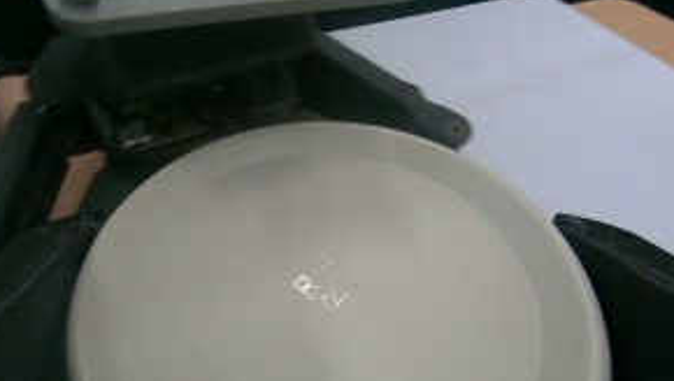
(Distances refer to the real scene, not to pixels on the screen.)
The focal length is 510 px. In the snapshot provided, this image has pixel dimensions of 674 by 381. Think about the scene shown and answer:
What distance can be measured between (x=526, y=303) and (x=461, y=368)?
0.016m

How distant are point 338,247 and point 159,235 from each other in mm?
29

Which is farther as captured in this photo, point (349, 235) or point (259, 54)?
point (259, 54)

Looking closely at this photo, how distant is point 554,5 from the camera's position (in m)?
0.525

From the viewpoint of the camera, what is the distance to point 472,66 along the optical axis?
443 mm

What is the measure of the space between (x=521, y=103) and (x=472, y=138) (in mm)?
61

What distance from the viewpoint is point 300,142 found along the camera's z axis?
0.097 m

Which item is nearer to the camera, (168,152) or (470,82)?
(168,152)

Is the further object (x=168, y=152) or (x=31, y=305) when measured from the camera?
(x=168, y=152)

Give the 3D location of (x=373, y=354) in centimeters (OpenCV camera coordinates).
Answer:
(0.5, 2.3, 7.2)

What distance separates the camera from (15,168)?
11.6 cm

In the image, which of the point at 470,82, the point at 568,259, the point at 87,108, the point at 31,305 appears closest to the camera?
the point at 31,305

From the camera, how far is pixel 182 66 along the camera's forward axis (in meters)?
0.120

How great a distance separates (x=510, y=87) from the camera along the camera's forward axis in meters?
0.419

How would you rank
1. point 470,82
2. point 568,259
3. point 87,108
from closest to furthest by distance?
point 568,259 → point 87,108 → point 470,82

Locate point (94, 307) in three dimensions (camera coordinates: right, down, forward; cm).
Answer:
(-3.6, 1.7, 7.0)

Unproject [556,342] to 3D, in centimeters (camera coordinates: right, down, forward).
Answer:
(3.1, 2.2, 7.5)

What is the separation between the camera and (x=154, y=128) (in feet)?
0.416

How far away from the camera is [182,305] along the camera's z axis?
0.239 ft

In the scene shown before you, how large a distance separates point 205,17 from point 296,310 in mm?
58

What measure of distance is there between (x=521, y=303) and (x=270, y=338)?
3.8 cm

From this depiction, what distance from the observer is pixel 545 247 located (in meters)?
0.086
